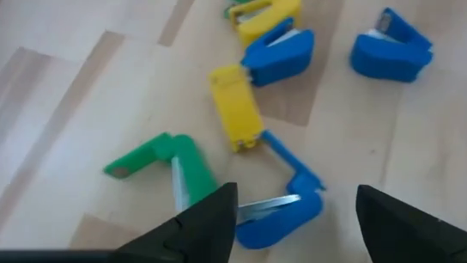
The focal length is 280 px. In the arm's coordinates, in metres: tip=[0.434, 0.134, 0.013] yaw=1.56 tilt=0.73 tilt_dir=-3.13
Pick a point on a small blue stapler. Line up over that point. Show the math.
Small blue stapler: at (274, 216)
Spot straight below the gripper: (297, 198)
Offset right in the image ≈ -0.010 m
Offset up in the image ≈ -0.007 m
Image right, in the arm's axes = (cos(yaw), sin(yaw)) = (cos(1.56), sin(1.56)) = (0.011, 1.000)
Image up, in the arm's axes = (-sin(yaw), cos(yaw)) = (-1.000, 0.011)
Move = offset right · image right + offset up · image up = -0.010 · (0.011, 1.000) + (-0.007) · (-1.000, 0.011) = (0.007, -0.010) m
Target = tip + move = (0.434, 0.134) + (0.007, -0.010) = (0.441, 0.124) m
Distance to move = √(0.007² + (-0.010)²) = 0.012 m
Lined up to begin with (within 0.02 m)? 0.012 < 0.02, so yes
